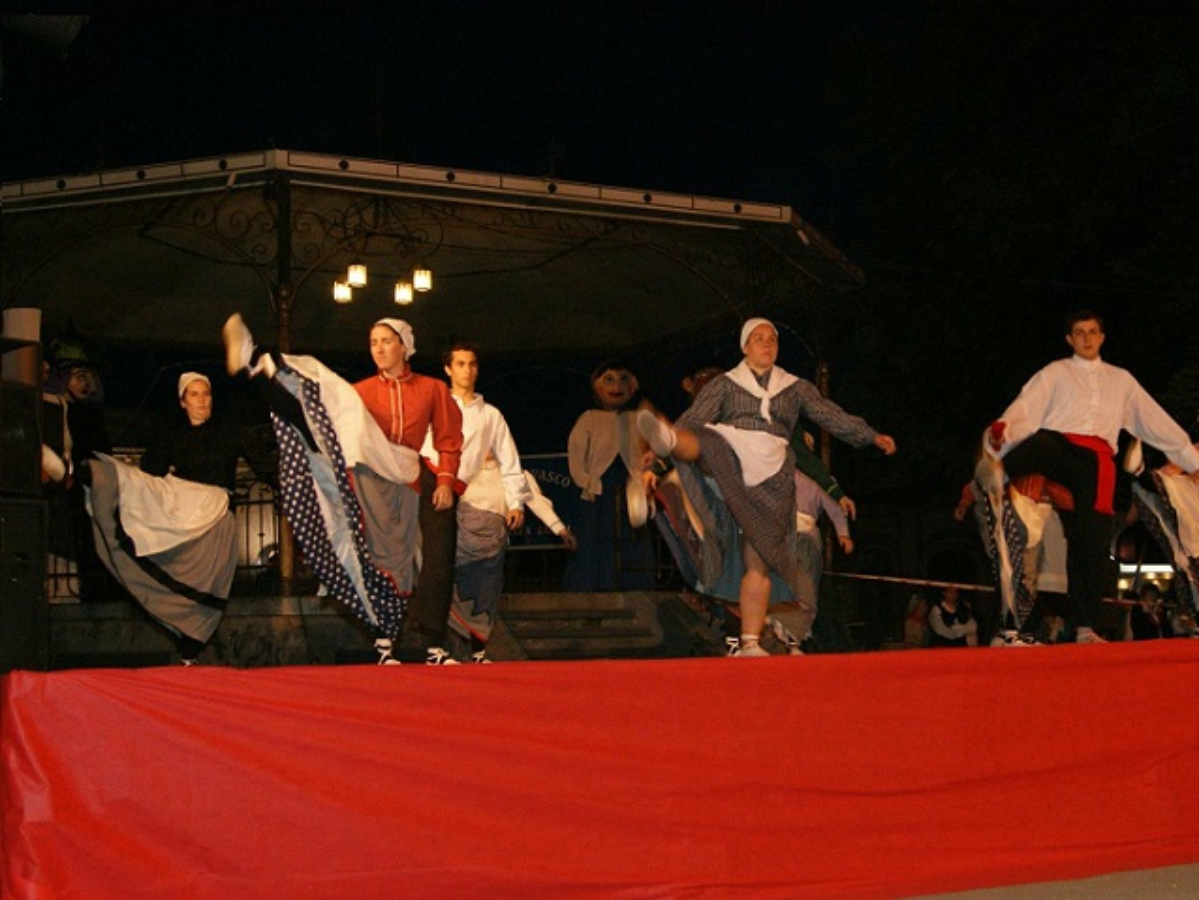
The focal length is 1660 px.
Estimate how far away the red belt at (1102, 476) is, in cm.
697.7
